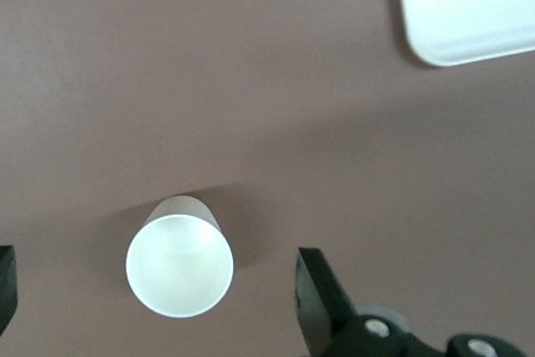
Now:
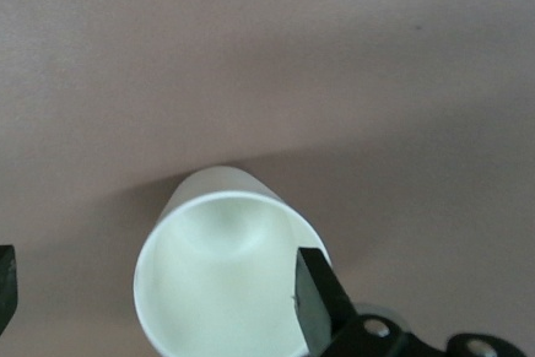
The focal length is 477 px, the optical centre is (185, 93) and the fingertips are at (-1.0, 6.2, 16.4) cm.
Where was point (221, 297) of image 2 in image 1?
[178, 275]
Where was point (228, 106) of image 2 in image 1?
[186, 158]
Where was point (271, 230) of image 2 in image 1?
[210, 237]
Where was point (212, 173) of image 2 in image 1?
[176, 200]
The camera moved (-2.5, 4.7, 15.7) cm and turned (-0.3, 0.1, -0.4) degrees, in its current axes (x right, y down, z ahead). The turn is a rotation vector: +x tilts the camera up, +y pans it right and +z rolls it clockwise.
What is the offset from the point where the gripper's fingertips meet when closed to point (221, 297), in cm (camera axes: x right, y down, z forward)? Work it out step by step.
Match in image 1: (178, 275)
Lens distortion: small
Corrected for the turn = (178, 275) rotated by (0.3, -0.1, 0.4) degrees = (176, 272)
Disparity in x = 176 - 221 = -45 px
Pixels from centre = 176 - 185 = -9 px
Depth = (focal length * move right - pixels from centre * move ahead) / disparity = (477 * (-2.5) - (-9) * 15.7) / (-45) = (-1192.5 - (-141.3)) / (-45) = -1051.2 / (-45) = 23.4 cm
Right of the camera = (x - centre x) * depth / focal length = (221 - 185) * 23.4 / 477 = 1.8 cm
Down from the camera = (y - centre y) * depth / focal length = (297 - 93) * 23.4 / 477 = 10.0 cm
Offset = (right, down, depth) - fingertips = (1.8, 10.0, 23.4) - (-1.0, 6.2, 16.4) = (2.8, 3.8, 7.0) cm
Is that point where the fingertips would close? no
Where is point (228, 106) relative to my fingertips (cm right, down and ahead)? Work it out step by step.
Match in image 1: (186, 158)
Lens distortion: small
Corrected for the turn = (186, 158) rotated by (0.3, -0.1, 0.4) degrees = (185, 155)
Disparity in y = 155 - 106 = 49 px
Pixels from centre = 155 - 93 = 62 px
Depth = (focal length * move down - pixels from centre * move ahead) / disparity = (477 * 4.7 - 62 * 15.7) / 49 = (2241.9 - 973.4) / 49 = 1268.5 / 49 = 25.9 cm
Right of the camera = (x - centre x) * depth / focal length = (228 - 185) * 25.9 / 477 = 2.3 cm
Down from the camera = (y - centre y) * depth / focal length = (106 - 93) * 25.9 / 477 = 0.7 cm
Offset = (right, down, depth) - fingertips = (2.3, 0.7, 25.9) - (-1.0, 6.2, 16.4) = (3.3, -5.5, 9.5) cm
Is that point where the fingertips would close? no
